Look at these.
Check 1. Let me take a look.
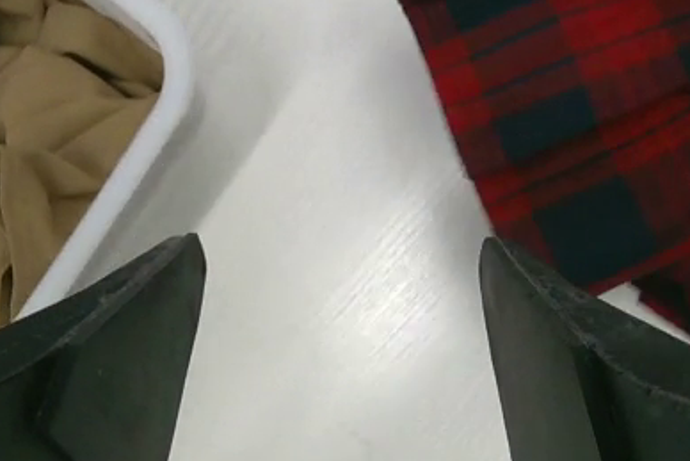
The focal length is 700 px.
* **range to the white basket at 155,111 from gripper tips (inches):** 7.2
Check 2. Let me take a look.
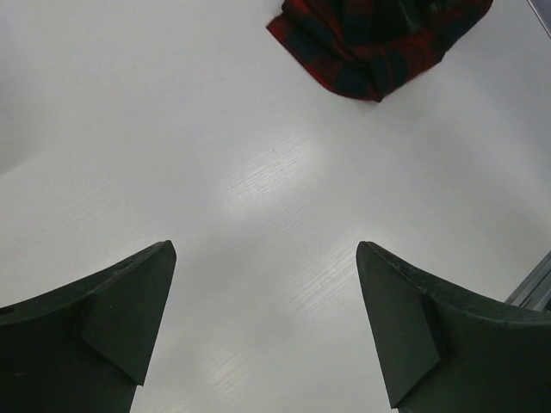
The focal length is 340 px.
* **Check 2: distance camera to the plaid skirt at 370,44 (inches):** 16.5
